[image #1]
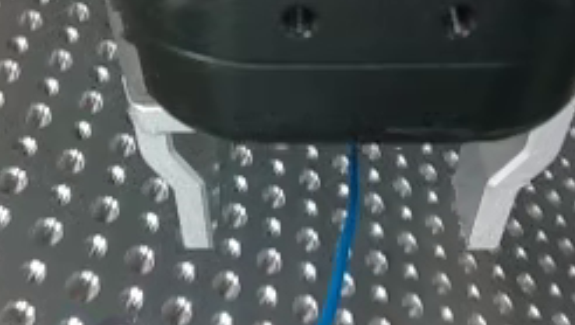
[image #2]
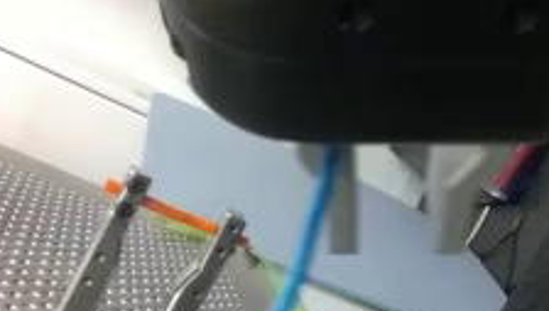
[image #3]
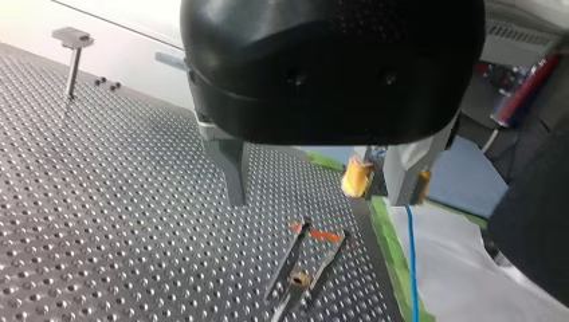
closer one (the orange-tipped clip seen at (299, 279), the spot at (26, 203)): The orange-tipped clip seen at (299, 279)
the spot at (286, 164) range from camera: 79.2cm
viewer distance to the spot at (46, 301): 32.2cm
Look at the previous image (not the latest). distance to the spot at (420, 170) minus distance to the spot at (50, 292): 109.8cm
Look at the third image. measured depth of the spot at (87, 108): 67.6cm
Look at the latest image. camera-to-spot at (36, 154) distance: 49.9cm
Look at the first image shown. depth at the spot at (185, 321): 21.0cm
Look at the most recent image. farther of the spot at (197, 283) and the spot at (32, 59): The spot at (32, 59)
